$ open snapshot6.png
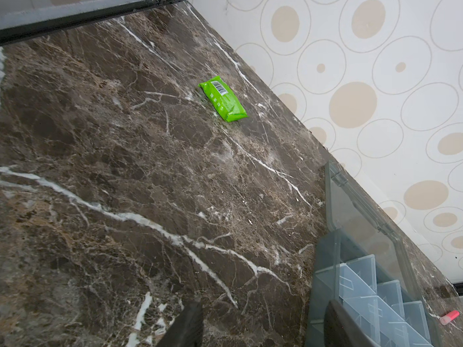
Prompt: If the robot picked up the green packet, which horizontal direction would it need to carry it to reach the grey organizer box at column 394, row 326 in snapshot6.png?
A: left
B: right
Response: B

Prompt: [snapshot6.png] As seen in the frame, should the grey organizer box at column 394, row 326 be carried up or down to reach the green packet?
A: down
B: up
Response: B

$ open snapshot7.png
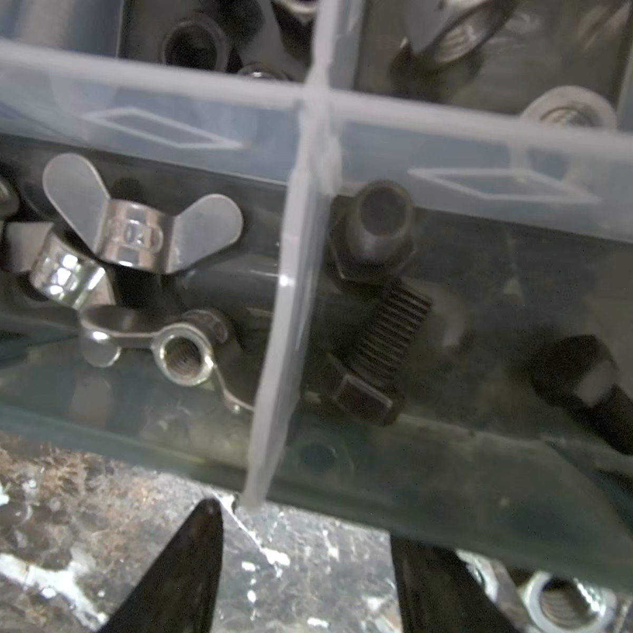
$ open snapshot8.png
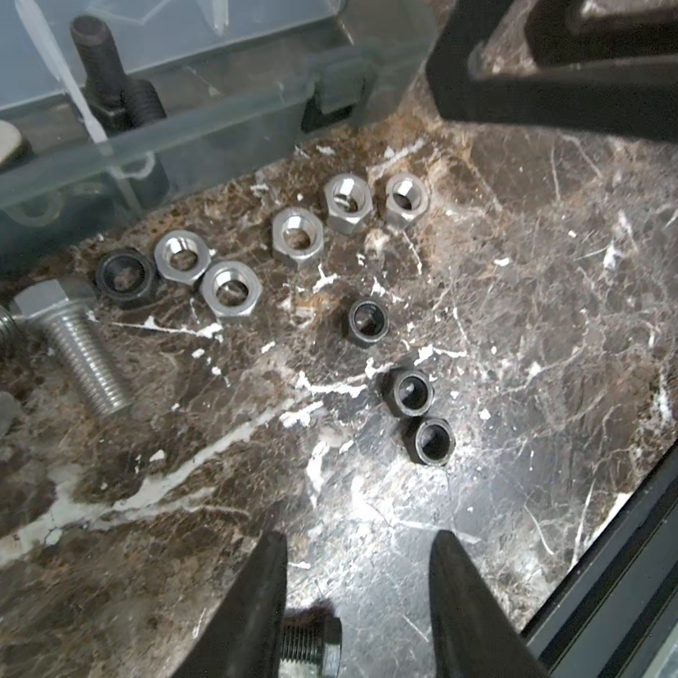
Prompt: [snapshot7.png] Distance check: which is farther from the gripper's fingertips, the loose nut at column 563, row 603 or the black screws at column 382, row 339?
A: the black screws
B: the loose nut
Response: B

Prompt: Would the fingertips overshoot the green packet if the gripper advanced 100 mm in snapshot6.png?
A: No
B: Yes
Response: A

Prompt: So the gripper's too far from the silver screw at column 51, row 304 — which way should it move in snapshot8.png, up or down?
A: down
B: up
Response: B

